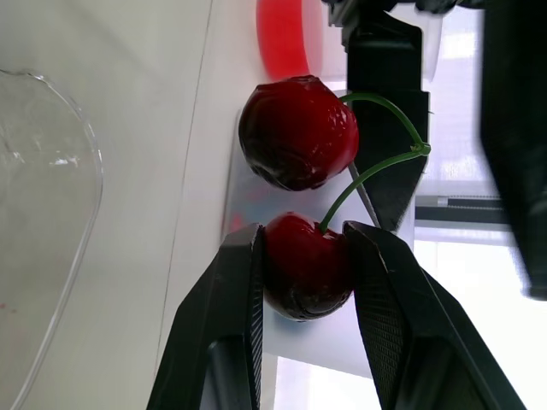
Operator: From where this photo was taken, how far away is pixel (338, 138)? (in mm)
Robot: 91 millimetres.
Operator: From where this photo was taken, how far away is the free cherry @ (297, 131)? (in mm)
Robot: 88 millimetres.
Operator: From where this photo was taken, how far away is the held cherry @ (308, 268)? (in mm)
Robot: 87 millimetres.
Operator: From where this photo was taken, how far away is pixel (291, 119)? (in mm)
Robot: 88 millimetres.
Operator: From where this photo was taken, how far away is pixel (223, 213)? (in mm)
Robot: 427 millimetres.
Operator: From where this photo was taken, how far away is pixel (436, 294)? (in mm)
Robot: 64 millimetres.
